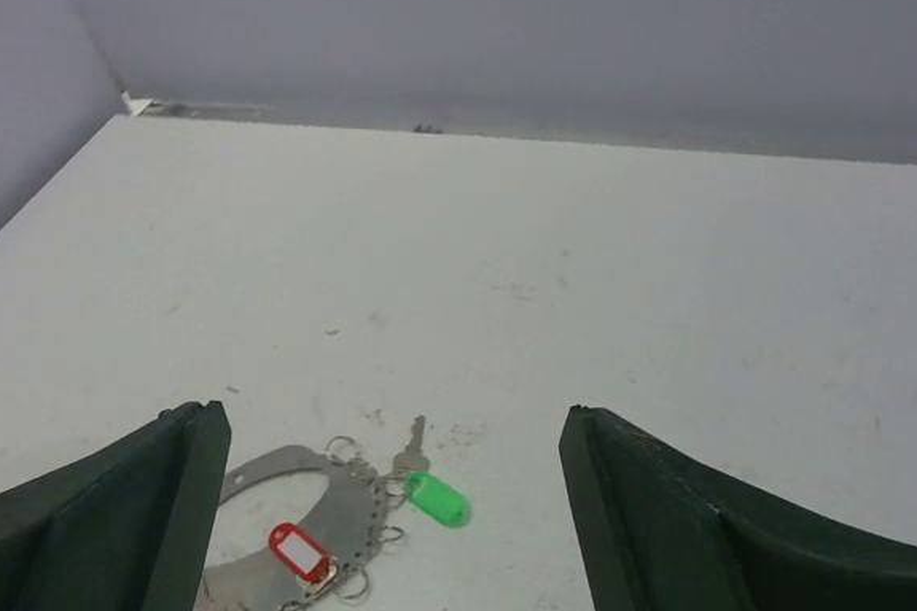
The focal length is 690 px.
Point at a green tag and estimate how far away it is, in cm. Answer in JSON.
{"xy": [432, 495], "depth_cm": 45.6}
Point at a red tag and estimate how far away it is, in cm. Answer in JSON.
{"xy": [295, 548], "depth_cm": 44.9}
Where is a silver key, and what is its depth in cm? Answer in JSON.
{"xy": [408, 460], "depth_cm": 48.3}
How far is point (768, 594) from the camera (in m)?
0.069
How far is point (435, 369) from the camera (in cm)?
53.3
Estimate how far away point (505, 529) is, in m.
0.439
